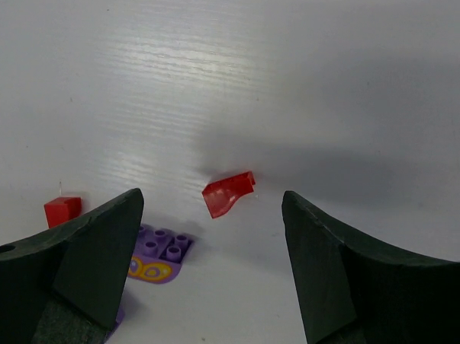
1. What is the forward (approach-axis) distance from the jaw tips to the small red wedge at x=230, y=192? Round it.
2 cm
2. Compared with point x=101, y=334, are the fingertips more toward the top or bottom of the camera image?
Top
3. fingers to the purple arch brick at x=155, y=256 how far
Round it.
7 cm
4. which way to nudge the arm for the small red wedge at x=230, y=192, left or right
Right
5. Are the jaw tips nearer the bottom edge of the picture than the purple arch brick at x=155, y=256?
No
